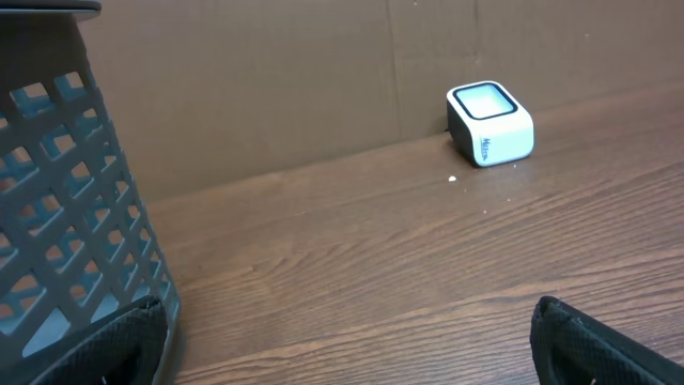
How far to the side of the end effector does the grey basket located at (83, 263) lie?
Answer: 13.9 cm to the left
What distance along the pointing axis separates the jaws from the grey basket?
Answer: 7.8 cm
